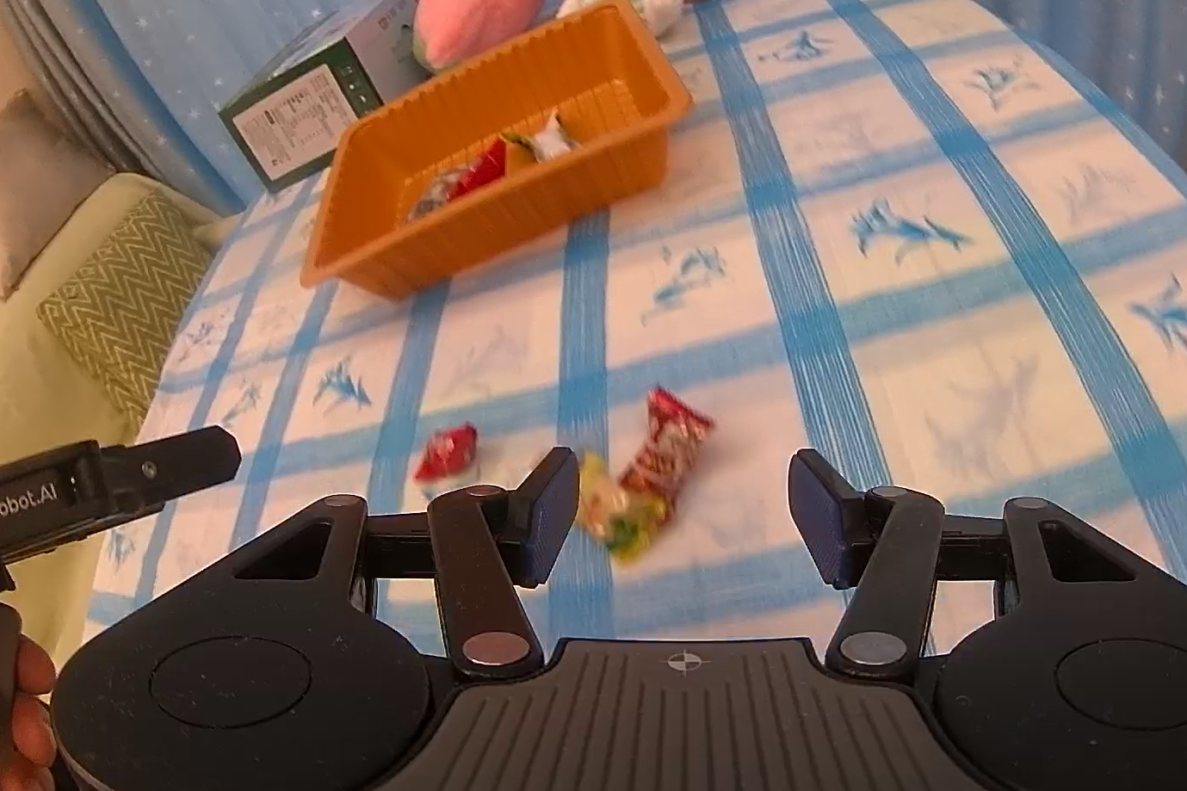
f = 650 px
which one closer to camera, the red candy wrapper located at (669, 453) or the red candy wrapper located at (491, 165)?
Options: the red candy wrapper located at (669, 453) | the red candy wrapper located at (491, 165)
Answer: the red candy wrapper located at (669, 453)
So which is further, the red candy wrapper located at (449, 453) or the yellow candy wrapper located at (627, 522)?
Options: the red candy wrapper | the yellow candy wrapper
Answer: the red candy wrapper
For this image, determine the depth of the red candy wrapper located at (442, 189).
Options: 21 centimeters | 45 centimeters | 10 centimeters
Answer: 45 centimeters
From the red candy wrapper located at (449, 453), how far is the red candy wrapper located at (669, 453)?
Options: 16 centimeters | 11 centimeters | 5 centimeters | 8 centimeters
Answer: 11 centimeters
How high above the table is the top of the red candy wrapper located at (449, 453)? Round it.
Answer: 2 centimeters
